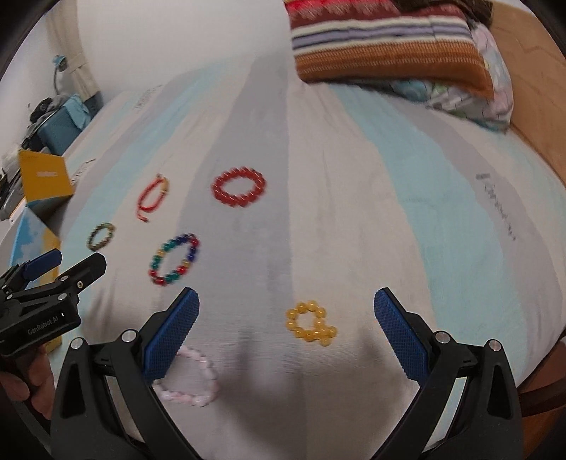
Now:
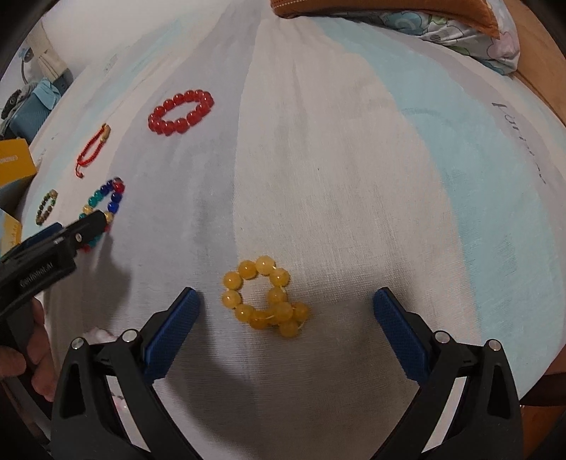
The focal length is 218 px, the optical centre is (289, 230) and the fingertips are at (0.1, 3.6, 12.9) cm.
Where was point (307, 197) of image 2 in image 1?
[336, 264]
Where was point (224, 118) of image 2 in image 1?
[277, 201]
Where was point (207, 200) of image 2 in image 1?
[272, 262]
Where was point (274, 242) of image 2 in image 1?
[317, 291]
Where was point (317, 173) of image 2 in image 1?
[342, 249]
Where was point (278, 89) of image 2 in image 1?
[314, 178]
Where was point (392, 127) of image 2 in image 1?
[391, 216]
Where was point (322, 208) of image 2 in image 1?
[345, 272]
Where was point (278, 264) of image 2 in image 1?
[319, 304]
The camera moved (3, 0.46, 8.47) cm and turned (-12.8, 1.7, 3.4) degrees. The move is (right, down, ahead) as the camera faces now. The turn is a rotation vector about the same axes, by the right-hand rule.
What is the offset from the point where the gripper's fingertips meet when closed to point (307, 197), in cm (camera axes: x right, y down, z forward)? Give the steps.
In image 1: (336, 264)
Lens distortion: too large to triangulate
Depth by eye ≈ 12.6 cm
Right of the camera = (x − centre x) × depth / focal length = (307 − 289) × 12.6 / 218 = 1.0 cm
Down from the camera = (y − centre y) × depth / focal length = (197 − 230) × 12.6 / 218 = -1.9 cm
Offset = (right, down, depth) − fingertips = (1.0, -1.9, 12.6) − (0.1, 3.6, 12.9) = (0.9, -5.5, -0.3) cm
Between the fingers? no
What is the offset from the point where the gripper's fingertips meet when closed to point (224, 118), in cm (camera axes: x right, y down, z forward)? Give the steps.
In image 1: (277, 201)
Lens distortion: too large to triangulate
Depth by eye ≈ 16.5 cm
Right of the camera ≈ -5.6 cm
Down from the camera ≈ -9.7 cm
Offset = (right, down, depth) − fingertips = (-5.6, -9.7, 16.5) − (0.1, 3.6, 12.9) = (-5.7, -13.3, 3.6) cm
Between the fingers? no
